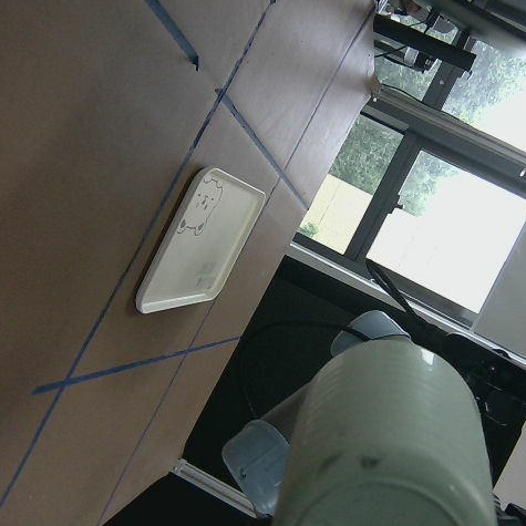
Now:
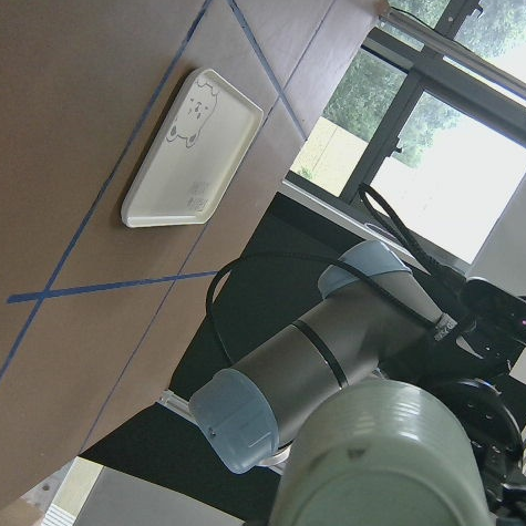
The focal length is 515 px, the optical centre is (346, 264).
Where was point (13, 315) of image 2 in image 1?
[38, 404]
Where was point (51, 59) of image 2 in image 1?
[75, 184]
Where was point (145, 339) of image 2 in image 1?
[159, 412]
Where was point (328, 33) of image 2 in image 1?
[323, 116]
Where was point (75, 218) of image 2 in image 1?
[95, 312]
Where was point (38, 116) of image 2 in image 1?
[63, 232]
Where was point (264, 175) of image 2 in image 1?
[269, 246]
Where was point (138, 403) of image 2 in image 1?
[154, 474]
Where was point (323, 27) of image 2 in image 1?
[318, 111]
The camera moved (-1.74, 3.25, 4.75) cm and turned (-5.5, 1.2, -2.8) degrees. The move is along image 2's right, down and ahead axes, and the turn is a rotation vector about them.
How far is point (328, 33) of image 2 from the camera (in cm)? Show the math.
Match in image 1: (323, 116)
Lens distortion: small
Corrected for the turn = (323, 116) rotated by (5.5, -1.2, 2.8) degrees = (320, 59)
Parallax in y = 59 - 33 = 26 px
Pixels from centre = 59 - 264 = -205 px
Depth = (focal length × move down - pixels from centre × move ahead) / parallax = (515 × 3.25 - (-205) × 4.75) / 26 = (1673.75 - (-973.75)) / 26 = 2647.5 / 26 = 101.8 cm
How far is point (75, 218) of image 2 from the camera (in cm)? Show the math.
Match in image 1: (95, 312)
Lens distortion: small
Corrected for the turn = (95, 312) rotated by (5.5, -1.2, 2.8) degrees = (81, 250)
Parallax in y = 250 - 218 = 32 px
Pixels from centre = 250 - 264 = -14 px
Depth = (focal length × move down - pixels from centre × move ahead) / parallax = (515 × 3.25 - (-14) × 4.75) / 32 = (1673.75 - (-66.5)) / 32 = 1740.25 / 32 = 54.4 cm
